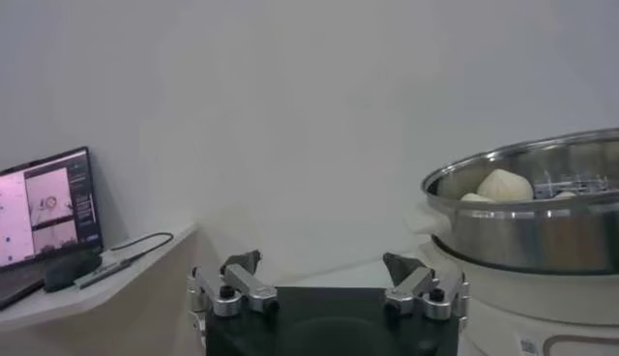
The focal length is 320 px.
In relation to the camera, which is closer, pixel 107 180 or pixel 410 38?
pixel 410 38

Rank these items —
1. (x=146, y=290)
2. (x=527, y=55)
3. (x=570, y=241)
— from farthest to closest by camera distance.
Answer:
(x=146, y=290)
(x=527, y=55)
(x=570, y=241)

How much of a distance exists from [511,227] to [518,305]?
0.094 meters

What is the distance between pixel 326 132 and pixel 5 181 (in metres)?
0.800

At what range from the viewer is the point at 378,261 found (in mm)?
739

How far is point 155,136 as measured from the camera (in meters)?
0.761

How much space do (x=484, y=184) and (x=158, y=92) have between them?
71.3 cm

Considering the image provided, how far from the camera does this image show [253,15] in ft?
2.314

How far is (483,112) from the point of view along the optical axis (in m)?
0.694

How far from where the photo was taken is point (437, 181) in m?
0.494

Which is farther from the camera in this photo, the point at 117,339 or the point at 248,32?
the point at 117,339

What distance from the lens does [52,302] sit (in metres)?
0.468

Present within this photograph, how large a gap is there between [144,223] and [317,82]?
0.548 meters

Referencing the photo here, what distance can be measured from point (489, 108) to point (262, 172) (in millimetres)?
528

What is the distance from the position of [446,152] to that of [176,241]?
0.616m

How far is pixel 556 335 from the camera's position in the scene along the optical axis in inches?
12.60

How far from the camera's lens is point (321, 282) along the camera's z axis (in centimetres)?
72.7

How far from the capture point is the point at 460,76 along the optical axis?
0.689 meters

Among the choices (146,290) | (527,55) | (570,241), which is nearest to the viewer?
(570,241)

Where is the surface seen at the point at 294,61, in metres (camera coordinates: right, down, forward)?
(-0.037, -0.264, 0.712)

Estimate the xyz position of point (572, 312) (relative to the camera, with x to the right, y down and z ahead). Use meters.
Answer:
(0.254, 0.129, 0.306)

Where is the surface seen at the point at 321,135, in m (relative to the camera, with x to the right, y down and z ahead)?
(0.024, -0.099, 0.731)

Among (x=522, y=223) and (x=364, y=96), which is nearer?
(x=522, y=223)
